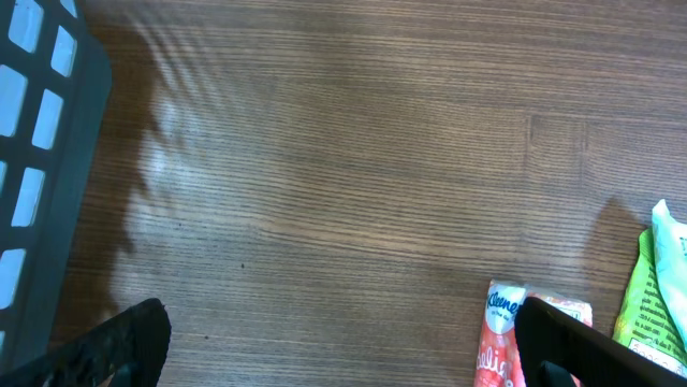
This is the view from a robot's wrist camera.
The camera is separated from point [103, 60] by 8.3 in.
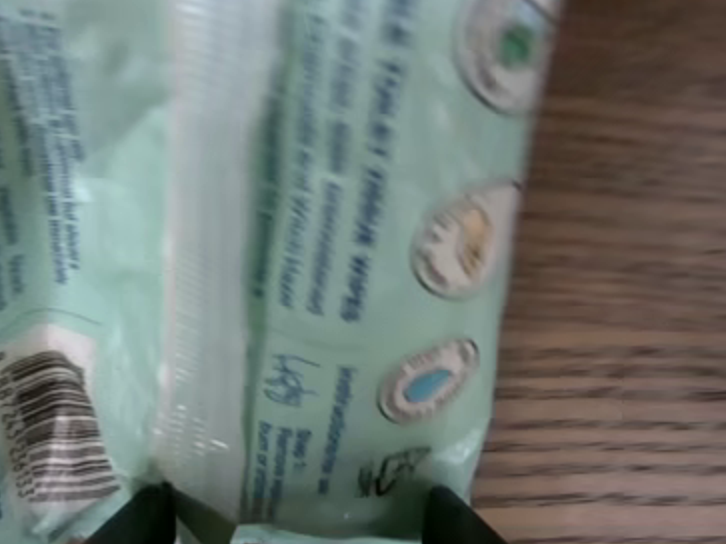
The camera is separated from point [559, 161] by 3.6 in.
